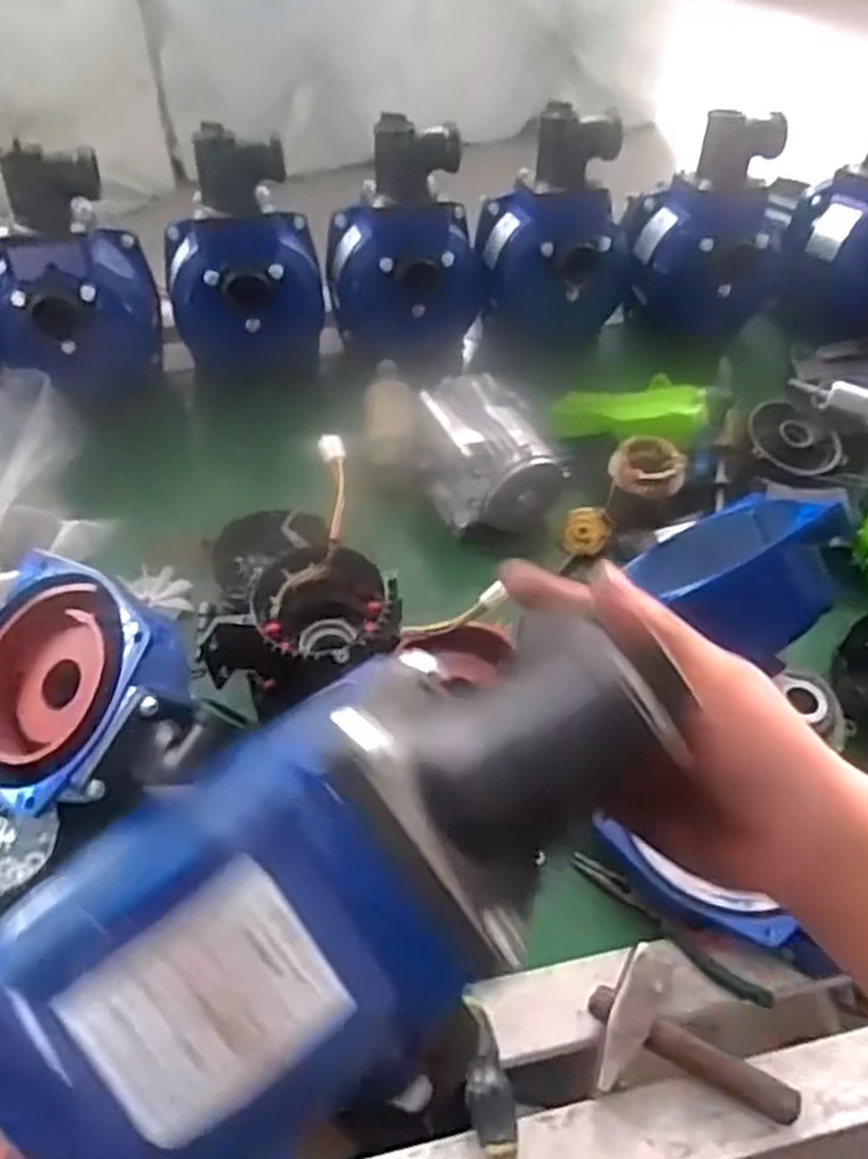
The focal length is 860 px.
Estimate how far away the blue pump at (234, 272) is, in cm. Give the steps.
Endpoints: (214, 122), (236, 387)
Physical size ~ 34.0 cm
Size in pixels = sqrt((236 - 214)**2 + (387 - 122)**2) = 266 px
Depth = focal length * physical size / size in pixels = 860 * 34.0 / 266 = 109.9 cm
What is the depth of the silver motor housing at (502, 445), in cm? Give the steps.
Endpoints: (492, 376), (492, 531)
Physical size ~ 18.9 cm
Size in pixels = 531 - 376 = 155 px
Depth = focal length * physical size / size in pixels = 860 * 18.9 / 155 = 104.9 cm
